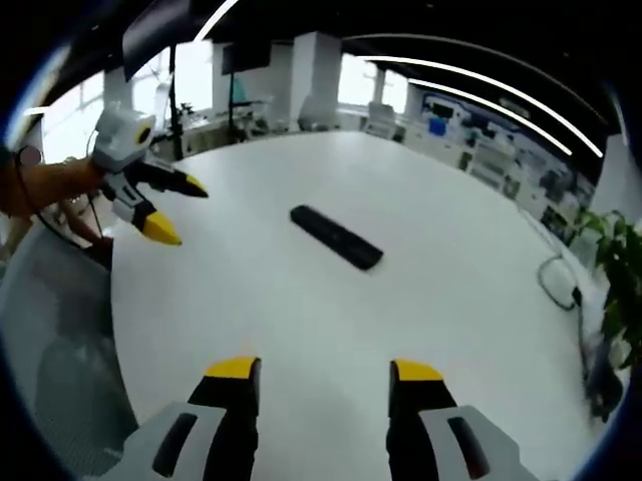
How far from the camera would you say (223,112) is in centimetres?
173.8

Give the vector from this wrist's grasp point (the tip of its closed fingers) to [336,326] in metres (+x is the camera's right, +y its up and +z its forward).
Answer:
(0.003, -0.012, 0.068)

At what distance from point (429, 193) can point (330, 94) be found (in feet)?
12.586

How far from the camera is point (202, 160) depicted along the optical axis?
0.540 m

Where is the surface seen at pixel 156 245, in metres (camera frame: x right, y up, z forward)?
(-0.252, 0.018, 0.253)

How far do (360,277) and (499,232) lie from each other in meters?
0.418

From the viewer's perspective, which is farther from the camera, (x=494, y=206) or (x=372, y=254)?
(x=494, y=206)

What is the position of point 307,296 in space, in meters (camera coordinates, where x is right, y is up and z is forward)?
(-0.015, -0.042, 0.219)

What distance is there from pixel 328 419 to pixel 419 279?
19.7cm

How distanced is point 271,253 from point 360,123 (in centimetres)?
326.8

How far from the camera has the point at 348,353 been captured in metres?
0.176

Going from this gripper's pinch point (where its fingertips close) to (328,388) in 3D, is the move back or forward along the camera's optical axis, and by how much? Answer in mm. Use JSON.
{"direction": "forward", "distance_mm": 23}

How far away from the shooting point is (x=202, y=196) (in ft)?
0.882

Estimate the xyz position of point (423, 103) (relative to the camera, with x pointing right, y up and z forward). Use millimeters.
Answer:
(2270, 3399, 3392)

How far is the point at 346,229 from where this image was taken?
28.9cm

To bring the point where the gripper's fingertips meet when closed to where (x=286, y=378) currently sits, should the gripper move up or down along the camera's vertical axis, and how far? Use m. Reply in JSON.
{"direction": "down", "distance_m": 0.046}

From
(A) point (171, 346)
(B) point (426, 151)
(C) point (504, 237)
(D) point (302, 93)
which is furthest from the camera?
(D) point (302, 93)

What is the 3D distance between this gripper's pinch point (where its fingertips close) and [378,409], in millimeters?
80

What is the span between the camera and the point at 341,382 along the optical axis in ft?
0.508

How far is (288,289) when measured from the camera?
0.223 meters

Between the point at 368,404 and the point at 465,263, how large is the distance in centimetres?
26.6

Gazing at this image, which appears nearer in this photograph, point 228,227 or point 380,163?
point 228,227

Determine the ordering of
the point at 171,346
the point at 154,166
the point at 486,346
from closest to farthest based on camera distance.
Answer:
the point at 171,346 < the point at 486,346 < the point at 154,166

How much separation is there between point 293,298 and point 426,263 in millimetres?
191

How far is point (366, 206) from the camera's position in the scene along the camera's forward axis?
0.371m

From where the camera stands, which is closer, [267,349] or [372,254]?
[267,349]

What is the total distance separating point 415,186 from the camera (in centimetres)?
48.6
